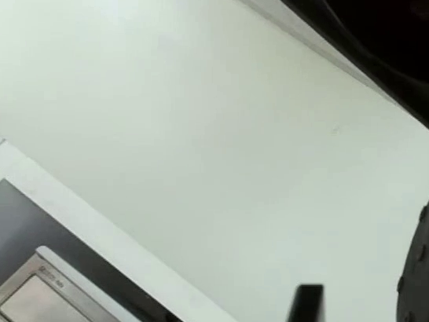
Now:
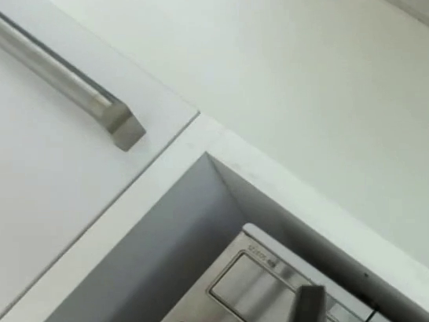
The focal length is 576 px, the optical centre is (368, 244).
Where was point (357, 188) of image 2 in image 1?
[243, 206]
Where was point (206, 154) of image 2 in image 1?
[4, 180]
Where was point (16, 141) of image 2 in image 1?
out of view
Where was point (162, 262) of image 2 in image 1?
out of view
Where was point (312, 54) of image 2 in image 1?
[207, 75]
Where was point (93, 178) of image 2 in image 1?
out of view
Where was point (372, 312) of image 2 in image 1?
out of view
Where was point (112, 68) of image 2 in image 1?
out of view
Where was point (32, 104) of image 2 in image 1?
out of view
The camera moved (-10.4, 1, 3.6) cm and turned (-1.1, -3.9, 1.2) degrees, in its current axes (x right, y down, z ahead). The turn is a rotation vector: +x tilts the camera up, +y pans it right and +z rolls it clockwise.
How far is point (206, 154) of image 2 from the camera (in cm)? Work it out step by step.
Match in image 1: (4, 180)
Lens distortion: small
Corrected for the turn = (4, 180) rotated by (1.1, 3.9, -1.2) degrees = (55, 178)
Disparity in x = 55 − 206 = -151 px
Pixels from centre = 55 − 368 = -313 px
Depth = (focal length × move right − pixels from centre × move ahead) / disparity = (576 × (-10.4) − (-313) × 3.6) / (-151) = (-5990.4 − (-1126.8)) / (-151) = -4863.6 / (-151) = 32.2 cm
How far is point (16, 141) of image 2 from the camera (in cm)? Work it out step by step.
Match in image 1: out of view, so can't triangulate
Depth ≈ 33.0 cm
